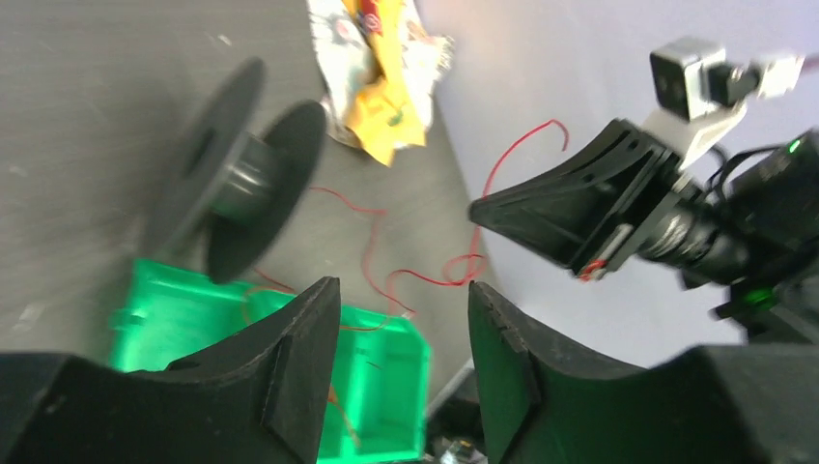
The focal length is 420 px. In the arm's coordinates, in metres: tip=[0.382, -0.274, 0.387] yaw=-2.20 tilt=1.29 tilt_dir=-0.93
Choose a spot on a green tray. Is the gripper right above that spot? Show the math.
Green tray: pixel (180, 313)
Where the gripper would land: (129, 328)
Offset right in the picture ≈ 0.042 m
Offset up in the picture ≈ 0.017 m
Picture right, in the arm's axes = (cos(yaw), sin(yaw)) = (cos(-2.20), sin(-2.20)) = (-0.589, -0.808)
Picture up, in the arm's axes = (-sin(yaw), cos(yaw)) = (0.808, -0.589)
Move = offset right * picture right + offset up * picture up = 0.042 * (-0.589, -0.808) + 0.017 * (0.808, -0.589) = (-0.011, -0.044) m
Target = tip + move = (0.382, -0.274) + (-0.011, -0.044) = (0.371, -0.318) m
Distance to move = sqrt((-0.011)^2 + (-0.044)^2) = 0.045 m
Lined up (within 0.02 m)? 0.045 >= 0.02, so no
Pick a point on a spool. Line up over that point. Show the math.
Spool: pixel (251, 181)
Where the gripper would land: (129, 328)
Offset right in the picture ≈ 0.039 m
Offset up in the picture ≈ 0.120 m
Picture right, in the arm's axes = (cos(yaw), sin(yaw)) = (cos(-2.20), sin(-2.20)) = (-0.589, -0.808)
Picture up, in the arm's axes = (-sin(yaw), cos(yaw)) = (0.808, -0.589)
Move = offset right * picture right + offset up * picture up = 0.039 * (-0.589, -0.808) + 0.120 * (0.808, -0.589) = (0.074, -0.102) m
Target = tip + move = (0.382, -0.274) + (0.074, -0.102) = (0.456, -0.376) m
Distance to move = sqrt(0.074^2 + (-0.102)^2) = 0.126 m
Lined up before moving (within 0.02 m)? 0.126 >= 0.02, so no
